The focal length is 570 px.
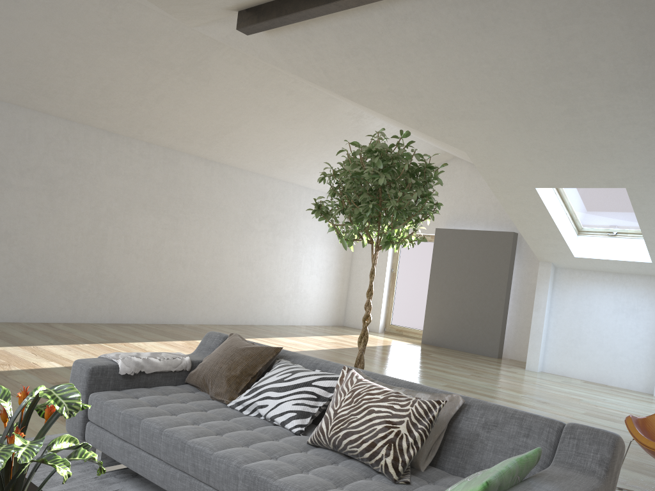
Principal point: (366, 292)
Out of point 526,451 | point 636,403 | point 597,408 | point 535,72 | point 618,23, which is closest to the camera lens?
point 526,451

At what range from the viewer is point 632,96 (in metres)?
5.03

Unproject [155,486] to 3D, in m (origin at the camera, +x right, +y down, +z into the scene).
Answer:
(-1.04, 0.96, 2.79)

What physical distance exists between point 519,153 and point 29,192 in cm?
621

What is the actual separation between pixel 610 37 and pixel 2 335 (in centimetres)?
683

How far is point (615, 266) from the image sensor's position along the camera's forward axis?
26.8ft

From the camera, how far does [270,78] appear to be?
7.54 m

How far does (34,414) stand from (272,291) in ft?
23.7

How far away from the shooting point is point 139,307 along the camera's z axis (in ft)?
28.8

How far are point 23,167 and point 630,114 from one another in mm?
7167

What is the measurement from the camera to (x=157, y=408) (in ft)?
8.97

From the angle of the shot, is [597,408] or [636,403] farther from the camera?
[636,403]

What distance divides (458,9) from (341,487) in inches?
167

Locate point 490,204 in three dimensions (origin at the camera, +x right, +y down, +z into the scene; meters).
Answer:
(2.31, -1.63, 10.58)

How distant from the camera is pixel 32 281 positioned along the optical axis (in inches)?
298

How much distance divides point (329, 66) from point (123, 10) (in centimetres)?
221

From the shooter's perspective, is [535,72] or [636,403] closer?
[535,72]

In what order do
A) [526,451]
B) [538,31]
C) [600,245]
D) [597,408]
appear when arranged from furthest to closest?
[600,245] → [597,408] → [538,31] → [526,451]

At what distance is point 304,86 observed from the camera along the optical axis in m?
7.87

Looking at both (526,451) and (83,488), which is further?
(83,488)

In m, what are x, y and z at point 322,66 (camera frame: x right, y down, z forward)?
(-0.48, -2.46, 6.18)

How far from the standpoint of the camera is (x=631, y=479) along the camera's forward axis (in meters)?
3.87

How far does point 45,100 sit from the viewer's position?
717 centimetres
